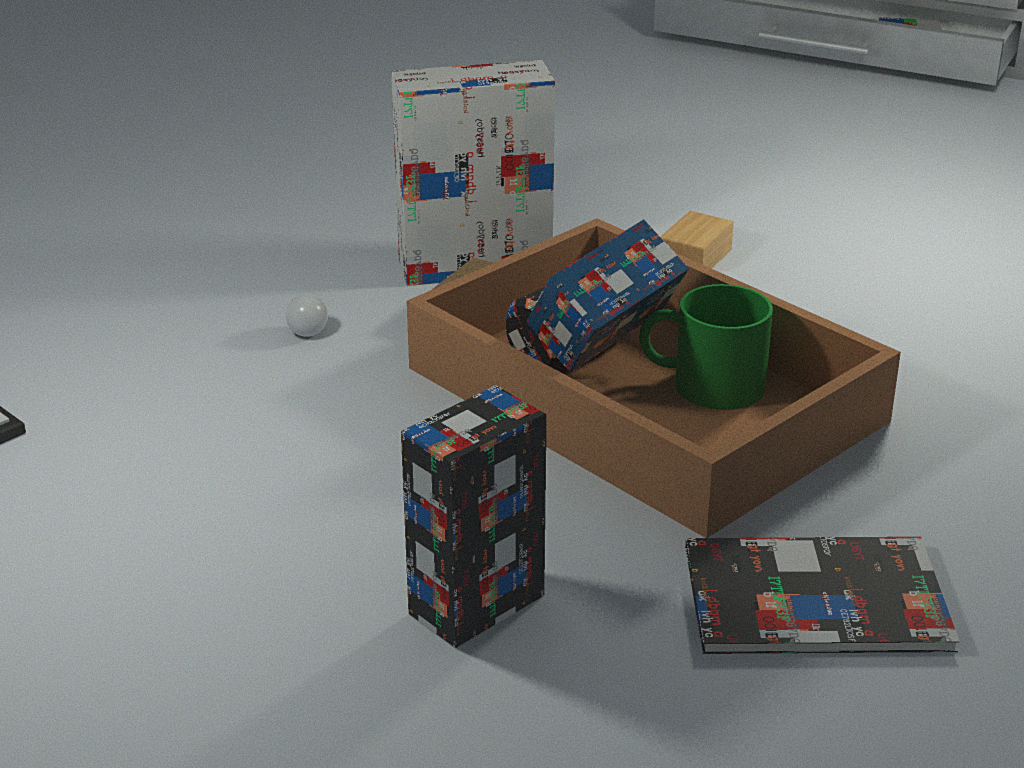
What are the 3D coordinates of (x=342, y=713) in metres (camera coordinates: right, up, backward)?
(-0.123, -0.239, -1.205)

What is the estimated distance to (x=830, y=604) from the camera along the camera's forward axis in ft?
4.24

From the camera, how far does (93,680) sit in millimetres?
1235

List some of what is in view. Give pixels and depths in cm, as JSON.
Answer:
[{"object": "book", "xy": [817, 596], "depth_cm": 130.2}, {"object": "box", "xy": [606, 294], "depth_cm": 149.2}]

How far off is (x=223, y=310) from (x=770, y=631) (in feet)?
2.36

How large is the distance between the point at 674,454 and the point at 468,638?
0.24 meters

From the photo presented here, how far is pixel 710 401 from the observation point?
154.6cm

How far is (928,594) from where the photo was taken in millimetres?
1304

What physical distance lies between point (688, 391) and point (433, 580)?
0.40 m

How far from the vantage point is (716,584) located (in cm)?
131.5

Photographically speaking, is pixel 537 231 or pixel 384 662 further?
pixel 537 231

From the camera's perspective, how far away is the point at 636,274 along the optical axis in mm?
1512

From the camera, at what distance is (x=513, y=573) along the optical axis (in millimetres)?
1278

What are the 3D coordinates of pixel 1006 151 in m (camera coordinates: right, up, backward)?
(0.614, 0.289, -2.064)

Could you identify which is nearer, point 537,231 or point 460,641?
point 460,641

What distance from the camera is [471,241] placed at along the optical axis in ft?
5.74

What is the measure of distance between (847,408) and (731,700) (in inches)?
13.97

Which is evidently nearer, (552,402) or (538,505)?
(538,505)
